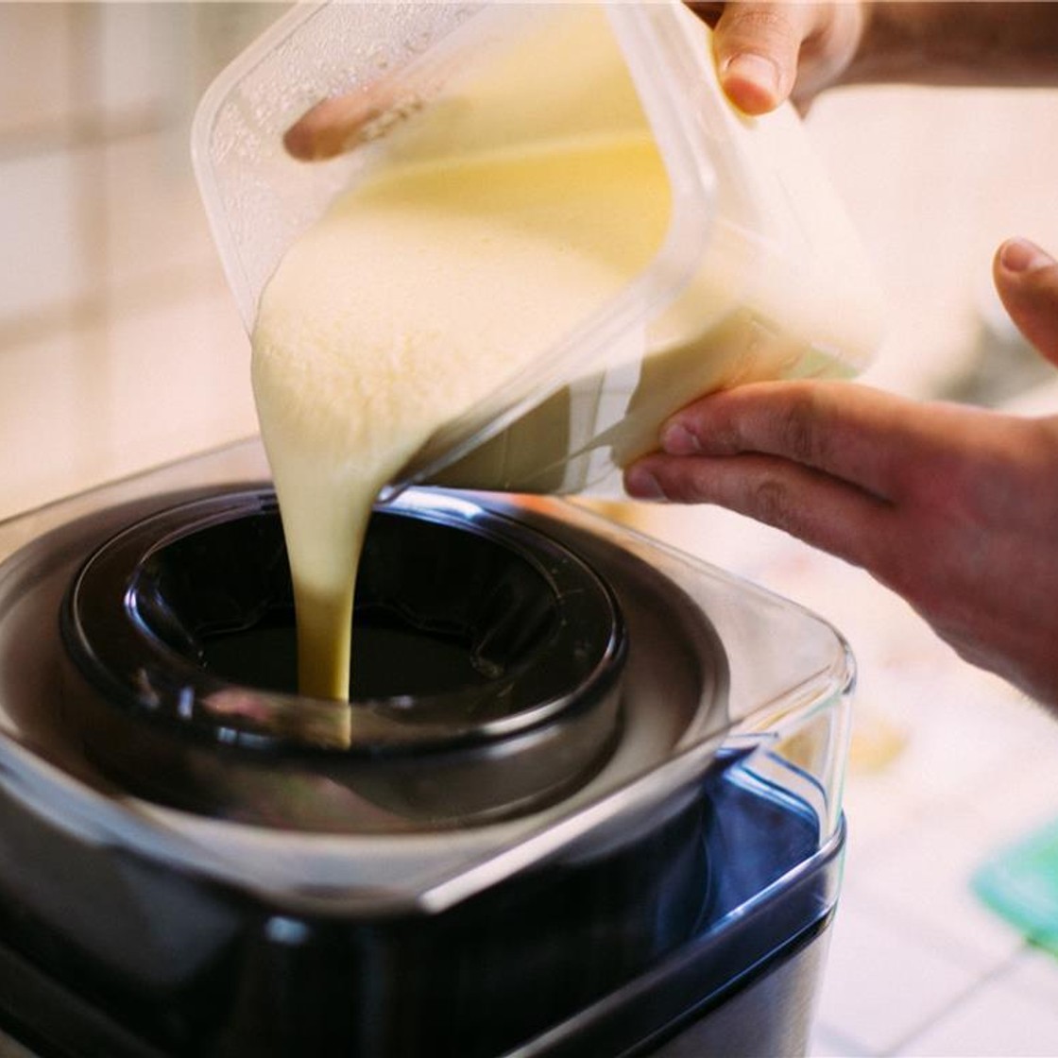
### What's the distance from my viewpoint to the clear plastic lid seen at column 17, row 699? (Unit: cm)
Roughly 63.1 centimeters.

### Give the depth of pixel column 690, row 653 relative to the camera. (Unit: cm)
Around 66.3 centimeters.

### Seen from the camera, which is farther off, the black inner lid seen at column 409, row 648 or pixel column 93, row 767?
The black inner lid seen at column 409, row 648 is farther.

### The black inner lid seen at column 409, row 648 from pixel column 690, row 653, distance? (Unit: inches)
3.2 inches or so.

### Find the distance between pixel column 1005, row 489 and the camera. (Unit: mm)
624 millimeters, roughly.

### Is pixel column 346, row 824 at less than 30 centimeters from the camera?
Nope

